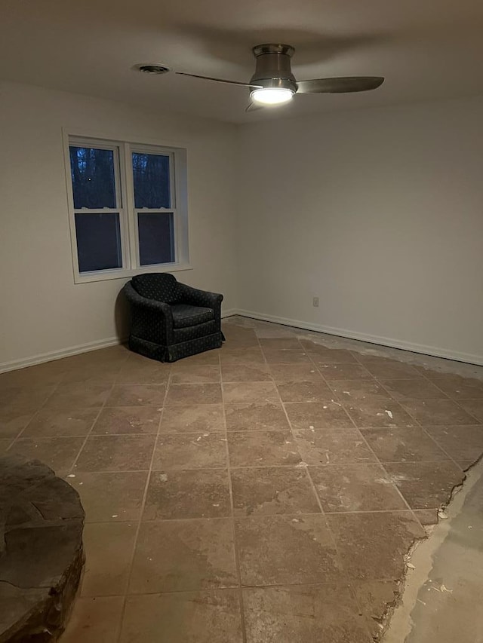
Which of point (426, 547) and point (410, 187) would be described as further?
point (410, 187)

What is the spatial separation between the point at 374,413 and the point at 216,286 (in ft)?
10.2

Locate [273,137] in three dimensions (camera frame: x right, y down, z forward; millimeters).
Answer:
(372, -2135, 5602)

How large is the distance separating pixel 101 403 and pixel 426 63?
328cm

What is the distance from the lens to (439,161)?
4414 millimetres

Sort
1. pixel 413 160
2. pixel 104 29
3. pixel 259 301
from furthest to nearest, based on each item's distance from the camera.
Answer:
1. pixel 259 301
2. pixel 413 160
3. pixel 104 29

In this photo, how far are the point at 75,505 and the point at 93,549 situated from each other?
28 cm

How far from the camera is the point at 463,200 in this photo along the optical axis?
4344 millimetres

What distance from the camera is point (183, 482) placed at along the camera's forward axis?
2.64 metres

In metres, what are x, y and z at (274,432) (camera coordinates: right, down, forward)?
(0.22, 0.74, 3.21)

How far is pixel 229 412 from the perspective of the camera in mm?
3502

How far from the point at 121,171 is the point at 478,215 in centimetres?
344

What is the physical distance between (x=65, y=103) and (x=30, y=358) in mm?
2299

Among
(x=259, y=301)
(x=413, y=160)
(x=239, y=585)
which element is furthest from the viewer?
(x=259, y=301)

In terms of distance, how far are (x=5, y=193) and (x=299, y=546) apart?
358 cm

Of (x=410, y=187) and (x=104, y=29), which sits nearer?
(x=104, y=29)

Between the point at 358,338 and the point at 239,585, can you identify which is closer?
the point at 239,585

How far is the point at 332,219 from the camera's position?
17.3ft

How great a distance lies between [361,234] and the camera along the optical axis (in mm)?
5055

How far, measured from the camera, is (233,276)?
6.29 metres

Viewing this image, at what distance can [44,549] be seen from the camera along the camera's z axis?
1.75 m

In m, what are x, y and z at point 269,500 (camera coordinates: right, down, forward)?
(0.15, 0.93, 2.50)

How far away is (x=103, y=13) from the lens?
2.38m
